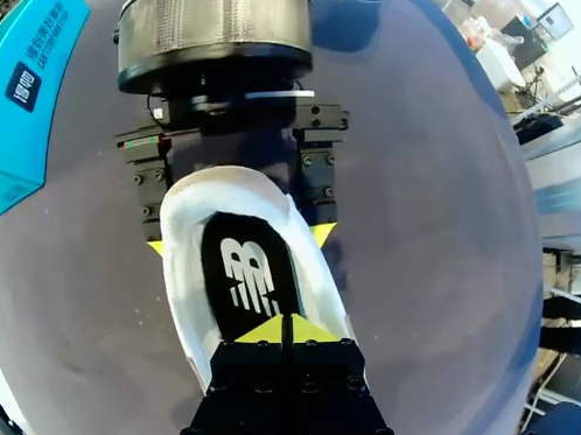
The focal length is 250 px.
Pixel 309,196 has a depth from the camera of 6 in.
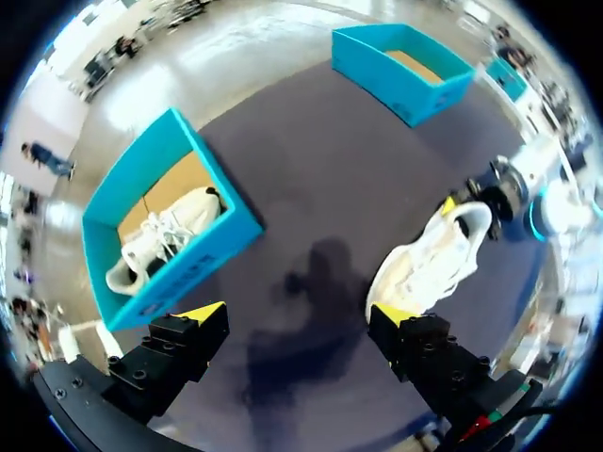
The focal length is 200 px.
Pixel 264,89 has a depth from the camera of 17 in.
